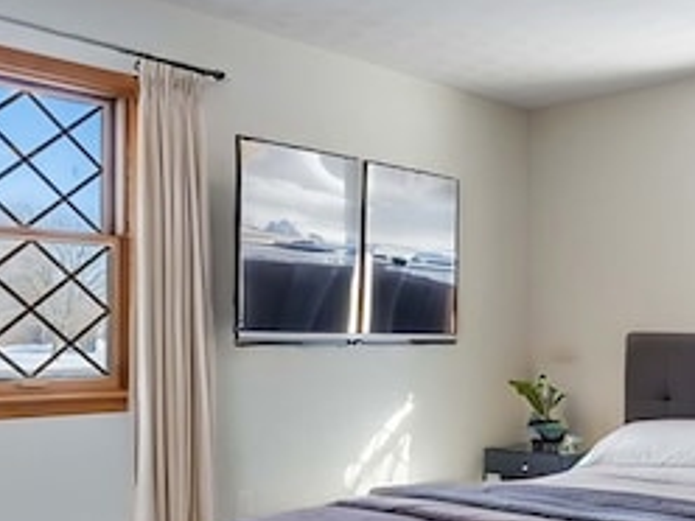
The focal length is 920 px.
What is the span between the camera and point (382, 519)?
2951mm

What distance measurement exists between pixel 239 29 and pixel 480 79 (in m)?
1.47

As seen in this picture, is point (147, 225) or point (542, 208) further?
point (542, 208)

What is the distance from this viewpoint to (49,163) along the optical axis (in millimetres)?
3989

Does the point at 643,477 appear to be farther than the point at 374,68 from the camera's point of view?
No

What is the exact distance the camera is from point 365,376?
490 centimetres

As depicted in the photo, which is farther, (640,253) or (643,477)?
(640,253)

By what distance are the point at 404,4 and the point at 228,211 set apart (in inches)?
47.7

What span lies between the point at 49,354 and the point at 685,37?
3217mm

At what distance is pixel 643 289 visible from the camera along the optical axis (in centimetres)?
519

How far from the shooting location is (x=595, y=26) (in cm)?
429

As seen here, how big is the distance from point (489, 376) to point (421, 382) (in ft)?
1.97

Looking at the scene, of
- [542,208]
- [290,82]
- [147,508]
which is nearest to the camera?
[147,508]

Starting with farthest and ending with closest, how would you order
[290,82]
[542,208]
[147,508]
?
1. [542,208]
2. [290,82]
3. [147,508]

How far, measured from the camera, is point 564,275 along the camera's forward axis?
5.63 m

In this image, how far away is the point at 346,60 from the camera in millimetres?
4909

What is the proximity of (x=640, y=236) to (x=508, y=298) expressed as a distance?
2.99ft

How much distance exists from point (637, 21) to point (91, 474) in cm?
309

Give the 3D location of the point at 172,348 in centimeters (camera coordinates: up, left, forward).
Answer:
(-39, 75, 400)

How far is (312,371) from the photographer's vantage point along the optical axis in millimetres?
4661

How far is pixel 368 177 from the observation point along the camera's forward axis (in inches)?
190

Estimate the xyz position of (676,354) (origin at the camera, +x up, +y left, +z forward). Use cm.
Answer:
(-50, -175, 479)

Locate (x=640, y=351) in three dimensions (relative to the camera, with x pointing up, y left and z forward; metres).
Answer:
(-0.50, -1.60, 4.94)
